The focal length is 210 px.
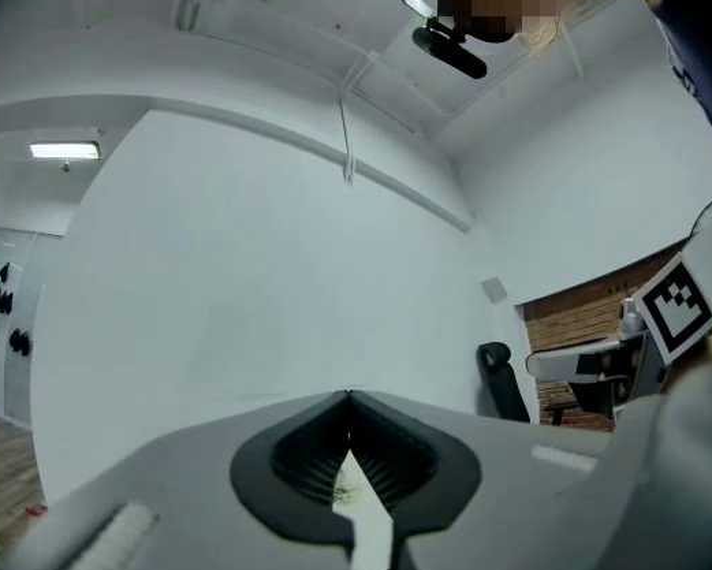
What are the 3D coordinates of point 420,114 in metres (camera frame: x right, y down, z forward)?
(0.691, -1.832, 1.808)

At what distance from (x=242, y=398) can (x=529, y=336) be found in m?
2.02

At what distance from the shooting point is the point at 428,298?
1062 mm

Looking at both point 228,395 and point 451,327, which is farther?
point 451,327

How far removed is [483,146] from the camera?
73.58 inches

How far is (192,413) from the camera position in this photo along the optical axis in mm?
385

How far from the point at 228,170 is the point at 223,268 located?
42.1 centimetres

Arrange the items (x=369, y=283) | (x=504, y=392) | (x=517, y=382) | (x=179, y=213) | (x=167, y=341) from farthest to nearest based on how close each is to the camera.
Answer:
1. (x=517, y=382)
2. (x=504, y=392)
3. (x=369, y=283)
4. (x=179, y=213)
5. (x=167, y=341)

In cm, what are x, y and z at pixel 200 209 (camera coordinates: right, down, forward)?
(-51.3, -25.4, 56.5)

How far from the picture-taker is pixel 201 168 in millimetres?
603

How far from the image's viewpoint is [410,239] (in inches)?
45.67

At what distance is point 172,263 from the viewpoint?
47.5cm

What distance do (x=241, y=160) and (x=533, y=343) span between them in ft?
7.54

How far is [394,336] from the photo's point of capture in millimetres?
839

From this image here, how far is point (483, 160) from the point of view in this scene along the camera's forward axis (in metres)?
1.86

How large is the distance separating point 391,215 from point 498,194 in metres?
1.39

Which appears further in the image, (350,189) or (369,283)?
(350,189)

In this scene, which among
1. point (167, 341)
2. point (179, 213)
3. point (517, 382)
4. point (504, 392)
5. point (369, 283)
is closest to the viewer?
point (167, 341)

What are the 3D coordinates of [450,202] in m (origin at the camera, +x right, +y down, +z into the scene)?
(0.801, -0.701, 1.614)

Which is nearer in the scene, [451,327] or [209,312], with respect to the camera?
[209,312]

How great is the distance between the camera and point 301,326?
0.64 metres

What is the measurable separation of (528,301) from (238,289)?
1922mm

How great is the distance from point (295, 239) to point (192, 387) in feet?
1.89
